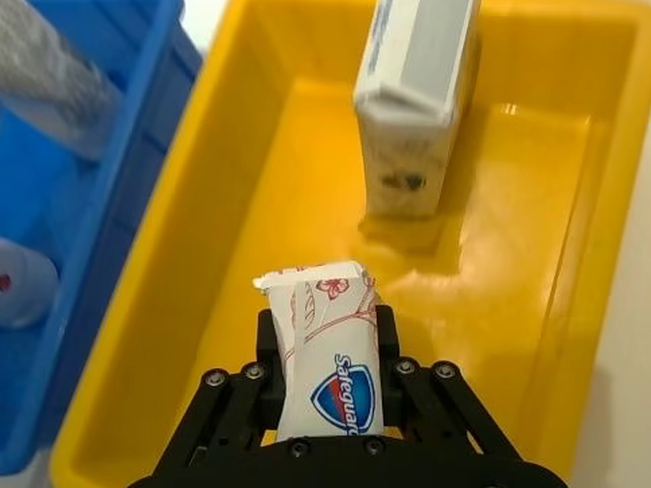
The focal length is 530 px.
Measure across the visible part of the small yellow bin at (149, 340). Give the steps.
Real size ≈ 18.0 cm
Edges: (146, 213), (602, 313)
Apparent size = √((602 - 146)² + (313 - 213)²) = 467 px
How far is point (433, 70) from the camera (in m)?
0.161
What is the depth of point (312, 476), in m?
0.116
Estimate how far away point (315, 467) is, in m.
0.118
